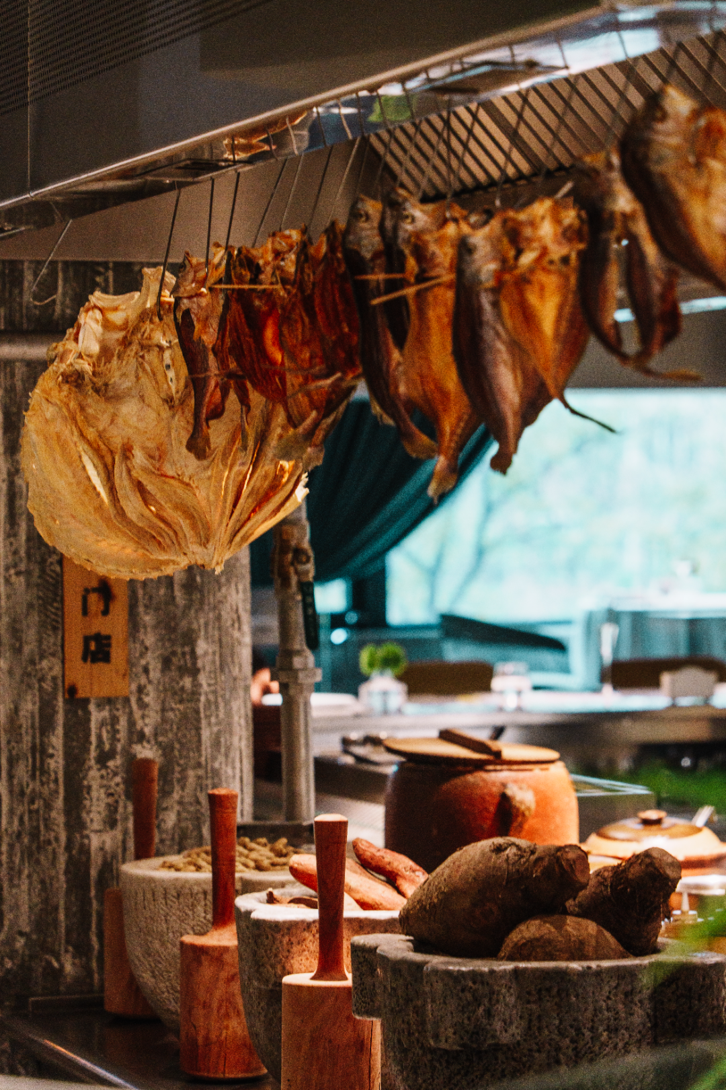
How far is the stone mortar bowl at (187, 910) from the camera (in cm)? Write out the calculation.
Edge pixels: (176, 854), (176, 1032)
Actual span ≈ 23.7 cm
Apparent span = 1032 − 854 = 178 px
Focal length ≈ 2840 px
Depth = focal length × actual span ÷ apparent span = 2840 × 23.7 ÷ 178 = 378.1 cm
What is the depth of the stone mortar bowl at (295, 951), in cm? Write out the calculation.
Edge pixels: (279, 887), (279, 1080)
Actual span ≈ 23.3 cm
Apparent span = 1080 − 887 = 193 px
Depth = focal length × actual span ÷ apparent span = 2840 × 23.3 ÷ 193 = 342.9 cm
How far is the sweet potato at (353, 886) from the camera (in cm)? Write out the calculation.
Edge pixels: (290, 858), (404, 902)
Actual span ≈ 15.0 cm
Apparent span = √((404 − 290)² + (902 − 858)²) = 122 px
Depth = focal length × actual span ÷ apparent span = 2840 × 15.0 ÷ 122 = 349.2 cm
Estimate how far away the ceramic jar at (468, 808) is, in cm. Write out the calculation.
Edge pixels: (385, 799), (577, 801)
Actual span ≈ 25.7 cm
Apparent span = √((577 − 385)² + (801 − 799)²) = 192 px
Depth = focal length × actual span ÷ apparent span = 2840 × 25.7 ÷ 192 = 380.1 cm
